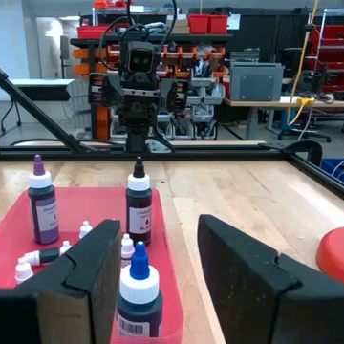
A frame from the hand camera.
Compared with the black-tipped bottle near (x=139, y=212), is pixel (x=229, y=251) closer to the camera?
yes
Is it the case that pixel (x=15, y=132) is closer to the camera than pixel (x=208, y=85)?
no
distance camera pixel (x=339, y=40)
Tell me briefly.
Around 122.6 in.
Work out how far pixel (x=157, y=247) is from the camera's viewpoint. Tell me briefly.
Estimated at 16.4 in.
Ranking pixel (x=163, y=60) and pixel (x=329, y=280) by distance from the camera, which comes out farther? Answer in a sentence.
The farther one is pixel (x=163, y=60).
